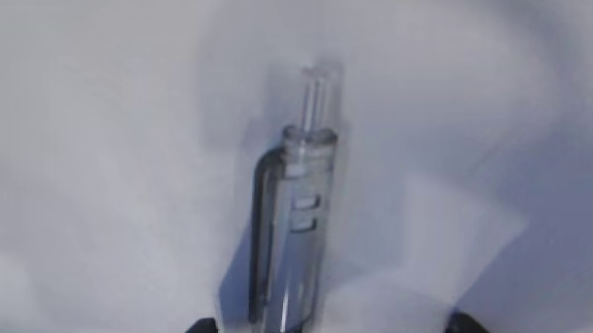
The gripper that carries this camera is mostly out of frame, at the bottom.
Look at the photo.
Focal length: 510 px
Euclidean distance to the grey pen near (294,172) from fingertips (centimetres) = 4
